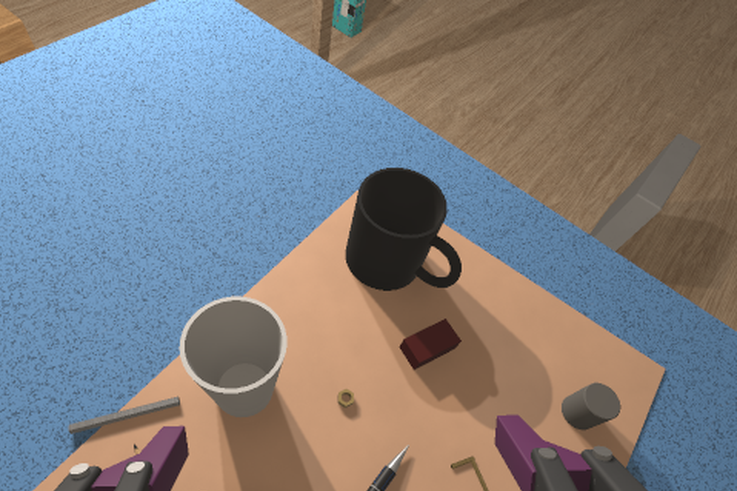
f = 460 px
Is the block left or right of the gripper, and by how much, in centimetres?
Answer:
8 centimetres to the right
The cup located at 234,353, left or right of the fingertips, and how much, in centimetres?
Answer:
8 centimetres to the left
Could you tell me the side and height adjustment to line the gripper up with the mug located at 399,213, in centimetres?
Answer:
6 centimetres to the right / 3 centimetres up
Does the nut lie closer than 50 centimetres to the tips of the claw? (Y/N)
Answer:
Y
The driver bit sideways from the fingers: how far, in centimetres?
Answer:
17 centimetres to the left
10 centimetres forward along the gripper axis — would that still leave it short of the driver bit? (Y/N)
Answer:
Y
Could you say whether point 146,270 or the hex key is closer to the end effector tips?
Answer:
The hex key
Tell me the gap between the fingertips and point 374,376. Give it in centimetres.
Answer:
About 25 centimetres
